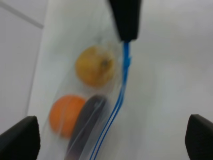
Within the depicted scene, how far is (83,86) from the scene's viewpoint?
1.459 ft

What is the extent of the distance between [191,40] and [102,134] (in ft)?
0.765

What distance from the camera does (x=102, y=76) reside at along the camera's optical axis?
365 millimetres

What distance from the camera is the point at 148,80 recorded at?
0.366 meters

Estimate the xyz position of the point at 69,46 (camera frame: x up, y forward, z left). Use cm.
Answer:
(9.0, 51.2, 9.8)

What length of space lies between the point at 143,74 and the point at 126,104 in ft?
0.211

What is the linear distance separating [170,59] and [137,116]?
0.379 ft

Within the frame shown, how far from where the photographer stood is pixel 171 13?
0.377 metres

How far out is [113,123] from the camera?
0.380 metres

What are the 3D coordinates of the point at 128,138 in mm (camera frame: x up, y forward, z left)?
(-99, 356, -35)

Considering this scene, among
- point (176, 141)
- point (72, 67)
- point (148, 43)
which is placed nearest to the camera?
point (176, 141)

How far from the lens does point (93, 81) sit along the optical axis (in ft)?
1.207

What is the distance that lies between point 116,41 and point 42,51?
25.1cm

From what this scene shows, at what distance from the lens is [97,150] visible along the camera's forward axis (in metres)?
0.382

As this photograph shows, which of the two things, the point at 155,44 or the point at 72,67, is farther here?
the point at 72,67

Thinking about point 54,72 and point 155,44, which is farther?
point 54,72

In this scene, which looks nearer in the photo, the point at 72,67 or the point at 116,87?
the point at 116,87

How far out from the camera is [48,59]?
54.7 cm

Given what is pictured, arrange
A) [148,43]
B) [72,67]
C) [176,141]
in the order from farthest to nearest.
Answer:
1. [72,67]
2. [148,43]
3. [176,141]

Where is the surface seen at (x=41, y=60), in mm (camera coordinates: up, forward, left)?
(57, 562, 185)

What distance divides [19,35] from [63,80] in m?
0.175

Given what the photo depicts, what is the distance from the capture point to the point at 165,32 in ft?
1.227

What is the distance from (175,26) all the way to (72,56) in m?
0.247
